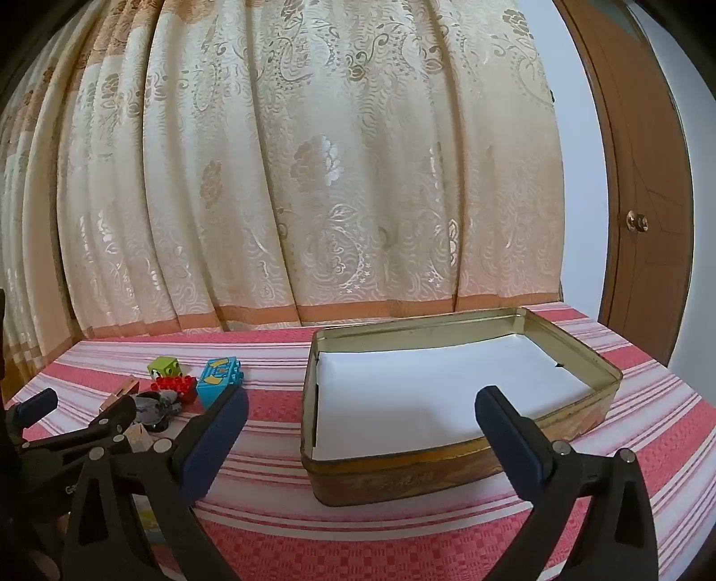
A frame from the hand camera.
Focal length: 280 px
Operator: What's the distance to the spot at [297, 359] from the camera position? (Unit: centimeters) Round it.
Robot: Around 36 cm.
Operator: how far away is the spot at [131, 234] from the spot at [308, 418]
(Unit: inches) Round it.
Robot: Around 19 in.
